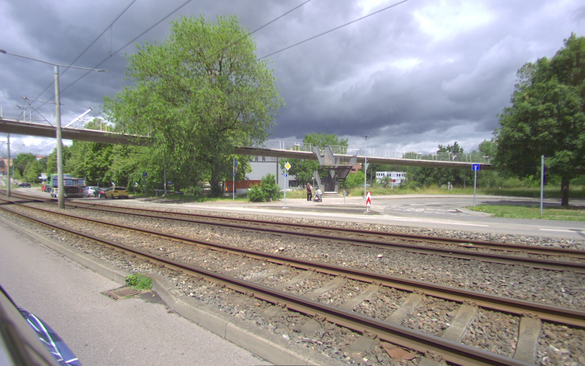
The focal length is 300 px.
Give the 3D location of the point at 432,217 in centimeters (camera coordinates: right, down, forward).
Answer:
(686, 164, 1444)

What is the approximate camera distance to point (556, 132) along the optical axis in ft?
61.1

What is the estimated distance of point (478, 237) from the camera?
24.5ft

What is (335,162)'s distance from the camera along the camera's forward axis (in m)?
35.7

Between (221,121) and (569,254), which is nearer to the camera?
(569,254)

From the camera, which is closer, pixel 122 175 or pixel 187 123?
pixel 187 123

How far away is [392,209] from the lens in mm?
19992

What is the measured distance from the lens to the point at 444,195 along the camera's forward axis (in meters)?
33.3

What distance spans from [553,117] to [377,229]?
2037cm

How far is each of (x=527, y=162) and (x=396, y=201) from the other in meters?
10.6

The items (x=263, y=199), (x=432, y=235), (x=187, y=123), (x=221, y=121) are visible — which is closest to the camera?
(x=432, y=235)

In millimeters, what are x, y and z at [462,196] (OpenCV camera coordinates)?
(18697, 1478, 32649)

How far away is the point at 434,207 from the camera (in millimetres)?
23528

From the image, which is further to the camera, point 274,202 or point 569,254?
point 274,202

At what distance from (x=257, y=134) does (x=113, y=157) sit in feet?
81.9

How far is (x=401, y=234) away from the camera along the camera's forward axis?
800 centimetres

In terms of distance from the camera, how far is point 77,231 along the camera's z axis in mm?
11492

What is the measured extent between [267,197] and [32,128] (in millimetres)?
21922

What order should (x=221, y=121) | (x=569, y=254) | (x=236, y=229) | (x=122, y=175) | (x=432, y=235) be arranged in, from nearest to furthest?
(x=569, y=254), (x=432, y=235), (x=236, y=229), (x=221, y=121), (x=122, y=175)

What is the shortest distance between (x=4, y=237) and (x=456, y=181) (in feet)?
233

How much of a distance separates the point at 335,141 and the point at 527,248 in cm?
6056

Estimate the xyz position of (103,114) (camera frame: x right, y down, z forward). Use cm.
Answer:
(-1693, -601, 2786)

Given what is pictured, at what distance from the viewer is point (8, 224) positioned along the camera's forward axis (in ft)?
40.6
